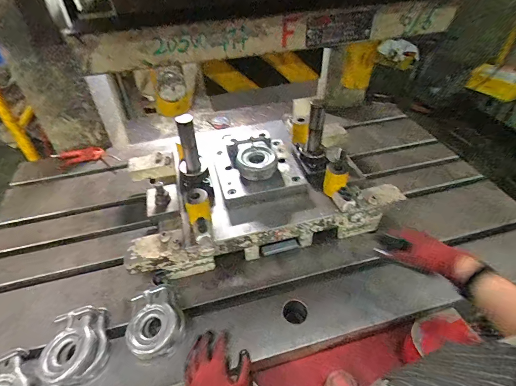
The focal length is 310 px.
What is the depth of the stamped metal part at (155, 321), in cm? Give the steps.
Edges: (155, 286), (155, 357)
Physical size: about 14.1 cm
Size in the image = 357 - 286 = 71 px
Distance from the camera = focal length * physical size / size in the image = 310 * 14.1 / 71 = 61.6 cm
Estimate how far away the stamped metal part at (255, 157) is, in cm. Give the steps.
Edges: (228, 157), (277, 157)
Physical size: about 12.4 cm
Size in the image = 277 - 228 = 49 px
Distance from the camera = focal length * physical size / size in the image = 310 * 12.4 / 49 = 78.4 cm
